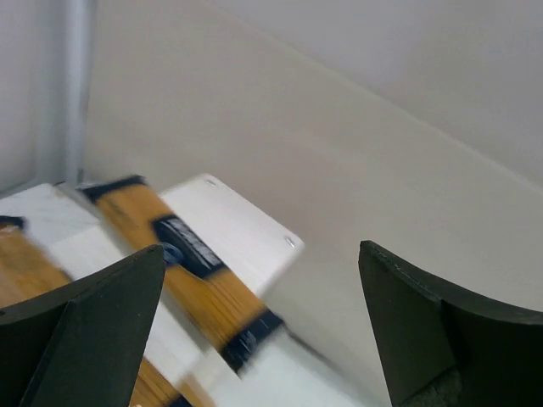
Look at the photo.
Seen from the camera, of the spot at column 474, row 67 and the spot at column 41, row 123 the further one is the spot at column 41, row 123.
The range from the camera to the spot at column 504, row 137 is 0.453 metres.
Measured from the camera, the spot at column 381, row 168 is 0.544 metres away.
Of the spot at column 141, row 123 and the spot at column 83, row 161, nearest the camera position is the spot at column 141, row 123.
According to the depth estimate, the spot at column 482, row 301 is 0.081 metres from the camera.
